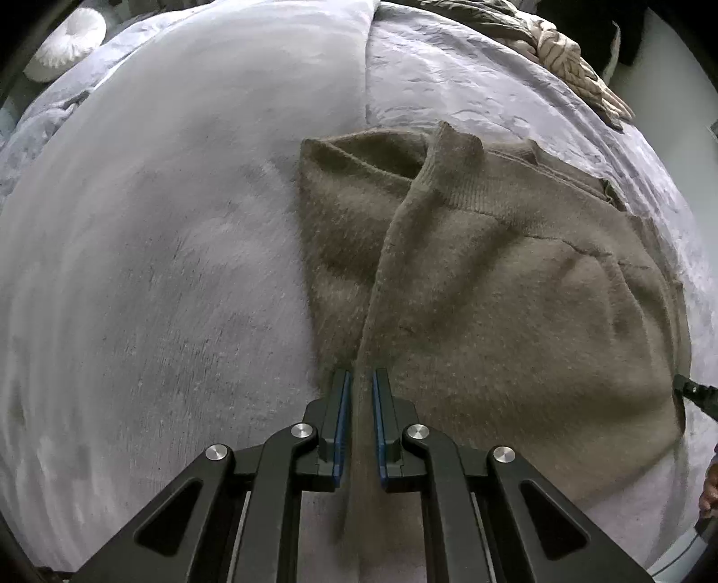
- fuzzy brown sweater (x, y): (494, 291)
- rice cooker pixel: Not in this picture
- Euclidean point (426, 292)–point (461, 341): 3.1 centimetres
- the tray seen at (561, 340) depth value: Tray not found
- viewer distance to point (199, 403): 13.3 centimetres
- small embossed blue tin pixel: Small embossed blue tin not found
